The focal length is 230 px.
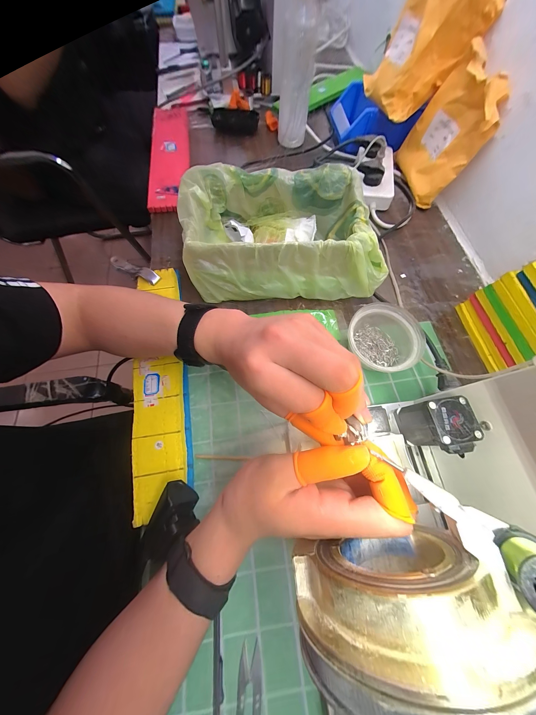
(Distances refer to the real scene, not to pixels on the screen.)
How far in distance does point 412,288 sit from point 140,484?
1.624 feet

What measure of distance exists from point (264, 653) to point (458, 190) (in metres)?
0.741

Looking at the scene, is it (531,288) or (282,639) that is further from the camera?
(531,288)

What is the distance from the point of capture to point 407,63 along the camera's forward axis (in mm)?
384

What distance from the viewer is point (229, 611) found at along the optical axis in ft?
0.776

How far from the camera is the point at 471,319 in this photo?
360 mm

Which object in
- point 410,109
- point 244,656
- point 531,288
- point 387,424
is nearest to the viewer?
point 387,424

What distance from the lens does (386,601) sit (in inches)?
4.00

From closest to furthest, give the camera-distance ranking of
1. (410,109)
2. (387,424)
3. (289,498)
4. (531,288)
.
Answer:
(289,498) → (387,424) → (531,288) → (410,109)

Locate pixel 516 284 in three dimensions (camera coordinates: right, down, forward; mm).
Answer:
(333, -98, 302)

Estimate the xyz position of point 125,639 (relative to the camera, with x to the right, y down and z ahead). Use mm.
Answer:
(-113, 224, 179)

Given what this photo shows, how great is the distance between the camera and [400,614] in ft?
0.322

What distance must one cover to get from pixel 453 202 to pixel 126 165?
3.002ft

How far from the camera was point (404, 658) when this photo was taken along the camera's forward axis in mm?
94

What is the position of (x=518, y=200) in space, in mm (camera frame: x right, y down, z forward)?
(403, -253, 363)

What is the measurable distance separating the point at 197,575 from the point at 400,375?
330 millimetres

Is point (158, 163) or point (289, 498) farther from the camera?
point (158, 163)

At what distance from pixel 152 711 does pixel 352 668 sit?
190 millimetres

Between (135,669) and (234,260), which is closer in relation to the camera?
(135,669)

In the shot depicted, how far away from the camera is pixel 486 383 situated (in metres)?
0.206

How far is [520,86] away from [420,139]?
0.146 m

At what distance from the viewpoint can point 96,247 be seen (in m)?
1.342

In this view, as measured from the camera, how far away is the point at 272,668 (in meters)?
0.223
